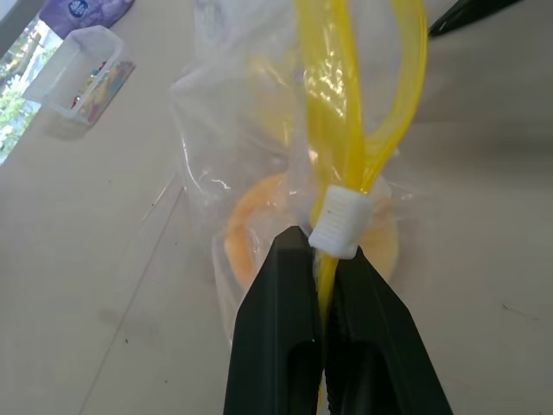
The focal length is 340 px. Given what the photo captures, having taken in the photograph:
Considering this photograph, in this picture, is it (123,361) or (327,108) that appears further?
(123,361)

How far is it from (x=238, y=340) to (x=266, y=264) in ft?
0.055

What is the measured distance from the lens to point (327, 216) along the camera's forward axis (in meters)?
0.068

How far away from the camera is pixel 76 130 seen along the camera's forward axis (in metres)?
0.372

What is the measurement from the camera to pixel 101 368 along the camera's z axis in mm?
189

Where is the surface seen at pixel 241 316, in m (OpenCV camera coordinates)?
(-0.006, 0.020, 0.065)

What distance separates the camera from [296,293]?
6.4cm

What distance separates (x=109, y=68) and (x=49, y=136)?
0.414 feet

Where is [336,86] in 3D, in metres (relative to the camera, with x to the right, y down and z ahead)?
(0.013, -0.027, 0.072)

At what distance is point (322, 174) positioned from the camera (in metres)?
0.076

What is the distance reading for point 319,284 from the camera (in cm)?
6.8

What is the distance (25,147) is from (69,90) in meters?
0.113

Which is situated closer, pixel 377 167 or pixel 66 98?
pixel 377 167

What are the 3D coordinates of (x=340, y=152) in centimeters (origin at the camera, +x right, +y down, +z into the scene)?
(1.4, -1.2, 7.2)

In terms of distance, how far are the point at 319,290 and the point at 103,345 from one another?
0.180 m

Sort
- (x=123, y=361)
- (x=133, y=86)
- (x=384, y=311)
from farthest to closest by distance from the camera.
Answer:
(x=133, y=86)
(x=123, y=361)
(x=384, y=311)

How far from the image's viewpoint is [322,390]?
7.5cm

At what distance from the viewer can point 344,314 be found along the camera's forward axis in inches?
2.48

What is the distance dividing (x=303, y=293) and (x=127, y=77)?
0.378 meters

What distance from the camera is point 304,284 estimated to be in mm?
66

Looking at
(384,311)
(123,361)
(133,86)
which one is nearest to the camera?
(384,311)

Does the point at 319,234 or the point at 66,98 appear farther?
the point at 66,98
